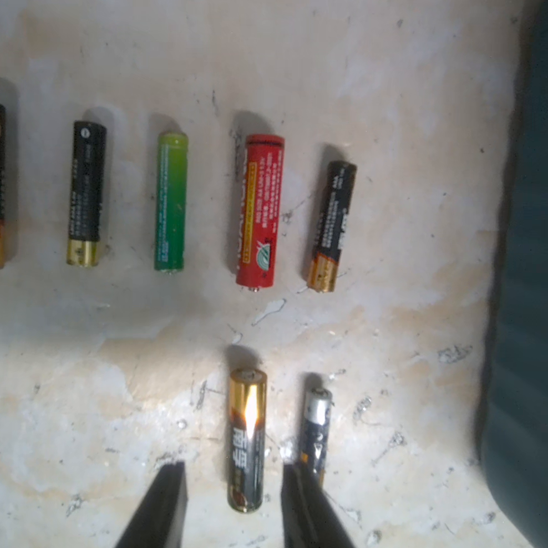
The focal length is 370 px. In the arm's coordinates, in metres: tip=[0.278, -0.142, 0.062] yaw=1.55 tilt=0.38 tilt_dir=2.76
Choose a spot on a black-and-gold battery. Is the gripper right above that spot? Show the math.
Black-and-gold battery: pixel (246, 448)
Spot straight below the gripper: (228, 406)
Error right in the picture ≈ 0.006 m
Error up in the picture ≈ -0.014 m
Picture right, in the arm's axes = (cos(yaw), sin(yaw)) = (cos(1.55), sin(1.55)) = (0.021, 1.000)
Picture up, in the arm's axes = (-sin(yaw), cos(yaw)) = (-1.000, 0.021)
Move = error right × picture right + error up × picture up = 0.006 × (0.021, 1.000) + (-0.014) × (-1.000, 0.021) = (0.014, 0.006) m
Goal = tip + move = (0.278, -0.142) + (0.014, 0.006) = (0.292, -0.136) m
Distance to move = √(0.014² + 0.006²) = 0.015 m
Lined up (within 0.02 m)? 0.015 < 0.02, so yes
